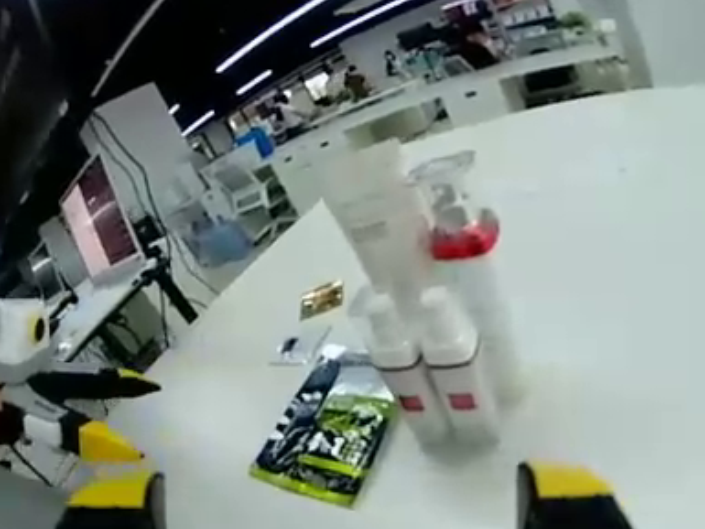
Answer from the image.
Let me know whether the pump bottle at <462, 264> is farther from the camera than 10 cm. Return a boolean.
True
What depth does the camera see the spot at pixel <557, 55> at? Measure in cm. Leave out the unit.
222.0
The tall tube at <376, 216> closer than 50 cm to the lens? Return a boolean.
True
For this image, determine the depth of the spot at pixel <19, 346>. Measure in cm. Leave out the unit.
21.5
